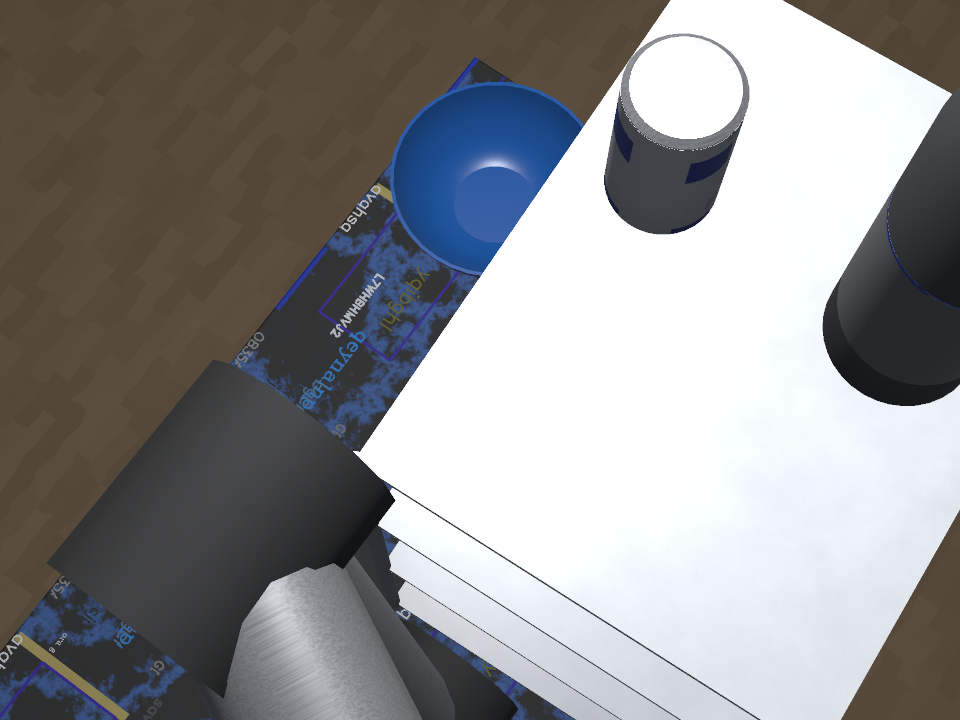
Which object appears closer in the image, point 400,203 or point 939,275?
point 939,275

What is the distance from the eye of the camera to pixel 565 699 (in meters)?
1.32

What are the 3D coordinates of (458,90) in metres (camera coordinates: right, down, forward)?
(-0.018, -0.232, 1.423)

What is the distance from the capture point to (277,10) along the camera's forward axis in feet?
8.15

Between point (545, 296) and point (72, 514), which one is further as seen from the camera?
point (72, 514)

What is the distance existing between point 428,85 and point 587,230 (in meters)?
1.54

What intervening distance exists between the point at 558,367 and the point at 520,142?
569 millimetres

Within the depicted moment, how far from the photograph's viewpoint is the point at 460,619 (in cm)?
134.0

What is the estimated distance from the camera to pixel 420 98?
96.13 inches

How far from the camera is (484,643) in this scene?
133.4cm

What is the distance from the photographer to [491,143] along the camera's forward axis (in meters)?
1.46

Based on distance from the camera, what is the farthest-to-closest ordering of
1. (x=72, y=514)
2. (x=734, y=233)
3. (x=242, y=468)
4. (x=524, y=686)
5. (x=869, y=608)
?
(x=72, y=514)
(x=524, y=686)
(x=734, y=233)
(x=869, y=608)
(x=242, y=468)

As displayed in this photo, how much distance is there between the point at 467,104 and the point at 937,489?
663mm

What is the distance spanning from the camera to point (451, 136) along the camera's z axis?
145.2 cm

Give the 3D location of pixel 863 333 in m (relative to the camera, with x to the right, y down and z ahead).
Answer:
(0.200, -0.014, 0.863)

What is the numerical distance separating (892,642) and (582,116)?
0.87 metres

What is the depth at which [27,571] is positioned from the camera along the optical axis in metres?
2.23
